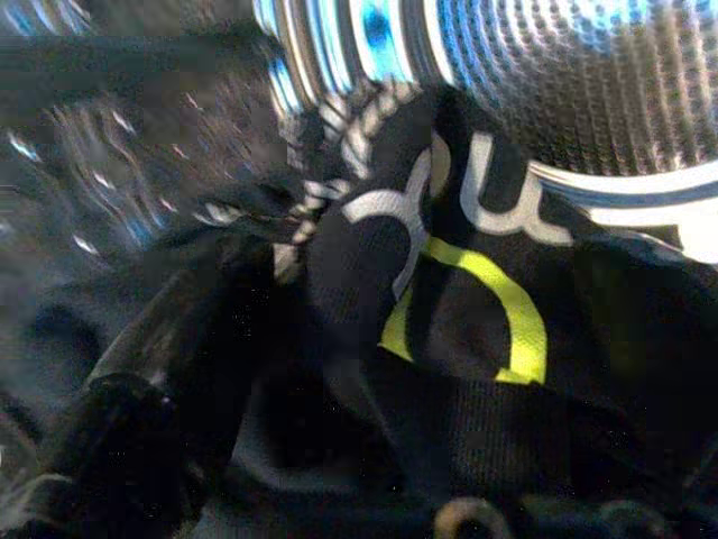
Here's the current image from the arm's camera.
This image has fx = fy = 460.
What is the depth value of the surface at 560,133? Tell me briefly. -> 38.3 cm or so.
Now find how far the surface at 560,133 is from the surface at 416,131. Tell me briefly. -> About 34.2 cm.
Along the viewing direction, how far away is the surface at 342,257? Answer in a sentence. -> The depth is 8.3 cm.
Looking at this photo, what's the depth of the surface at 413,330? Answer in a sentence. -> The surface at 413,330 sits about 9.5 cm away.
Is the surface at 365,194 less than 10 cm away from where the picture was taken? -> yes
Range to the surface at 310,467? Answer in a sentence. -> That's 9.3 cm.
